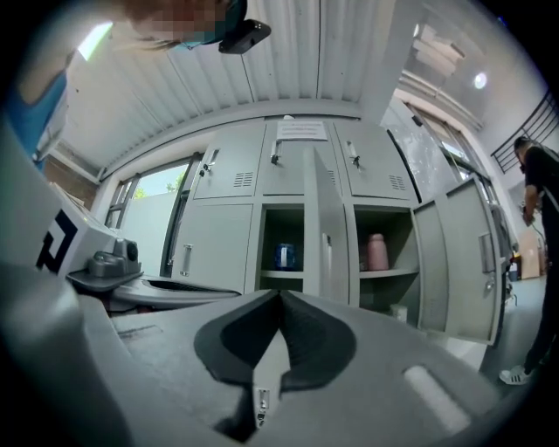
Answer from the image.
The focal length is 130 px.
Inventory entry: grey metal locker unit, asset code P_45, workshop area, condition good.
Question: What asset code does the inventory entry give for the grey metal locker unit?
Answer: The asset code is P_45.

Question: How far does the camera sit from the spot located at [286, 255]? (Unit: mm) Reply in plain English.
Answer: 441 mm.

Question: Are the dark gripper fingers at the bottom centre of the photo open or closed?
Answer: The gripper looks closed, with its fingertips together.

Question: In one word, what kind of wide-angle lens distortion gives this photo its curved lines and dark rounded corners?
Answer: Fisheye

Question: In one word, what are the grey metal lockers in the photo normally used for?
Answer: Storage

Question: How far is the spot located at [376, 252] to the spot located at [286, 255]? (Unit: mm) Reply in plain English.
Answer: The distance is about 325 mm.

